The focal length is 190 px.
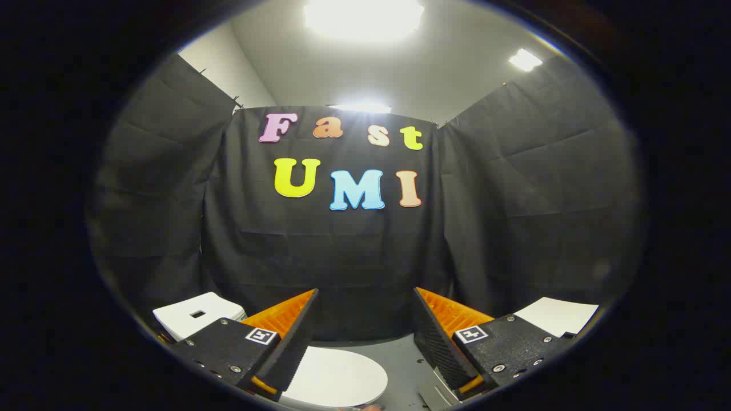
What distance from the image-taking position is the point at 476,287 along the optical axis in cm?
85.2

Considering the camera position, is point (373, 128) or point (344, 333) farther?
point (373, 128)

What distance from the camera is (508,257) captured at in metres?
0.73

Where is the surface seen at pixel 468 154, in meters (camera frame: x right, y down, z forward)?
(0.714, -0.495, 1.181)

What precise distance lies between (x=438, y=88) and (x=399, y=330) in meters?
3.70

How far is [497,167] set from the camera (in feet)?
2.95

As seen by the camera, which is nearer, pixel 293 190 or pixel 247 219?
pixel 247 219

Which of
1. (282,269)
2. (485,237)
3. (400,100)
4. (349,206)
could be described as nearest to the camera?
(485,237)

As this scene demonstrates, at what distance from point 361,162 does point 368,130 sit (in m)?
0.38

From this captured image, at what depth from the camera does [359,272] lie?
116.5 cm

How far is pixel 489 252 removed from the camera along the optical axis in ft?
2.83

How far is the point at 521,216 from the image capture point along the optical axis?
0.70 meters

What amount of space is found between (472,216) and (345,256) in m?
0.85

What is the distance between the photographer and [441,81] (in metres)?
2.10

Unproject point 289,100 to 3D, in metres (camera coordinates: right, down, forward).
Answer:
(-1.588, -2.537, 2.790)

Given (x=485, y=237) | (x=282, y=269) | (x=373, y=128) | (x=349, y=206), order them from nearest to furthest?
(x=485, y=237) → (x=282, y=269) → (x=349, y=206) → (x=373, y=128)

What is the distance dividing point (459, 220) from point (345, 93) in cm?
312.5

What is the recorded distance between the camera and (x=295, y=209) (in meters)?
1.16

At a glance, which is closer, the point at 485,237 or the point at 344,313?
the point at 485,237

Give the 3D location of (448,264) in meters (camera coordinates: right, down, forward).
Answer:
(0.520, 0.396, 1.144)

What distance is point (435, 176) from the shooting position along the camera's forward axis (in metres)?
1.38

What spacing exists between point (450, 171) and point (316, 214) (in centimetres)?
103.8

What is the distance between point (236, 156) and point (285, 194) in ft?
1.78
